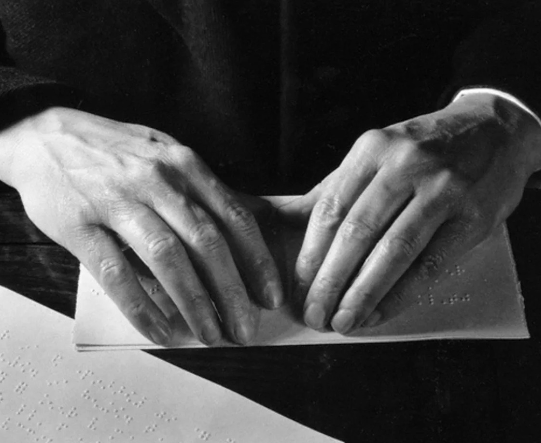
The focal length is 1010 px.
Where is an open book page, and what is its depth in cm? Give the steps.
Location: (431, 314)
Opposite edges: (77, 317), (521, 298)
Size in pixels = sqrt((521 - 77)**2 + (317 - 298)**2) = 444 px
Actual size ~ 25.5 cm
Depth = focal length * actual size / size in pixels = 1010 * 25.5 / 444 = 58.0 cm
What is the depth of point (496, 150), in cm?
62.1
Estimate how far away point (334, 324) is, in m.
0.565
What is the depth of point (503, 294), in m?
0.588
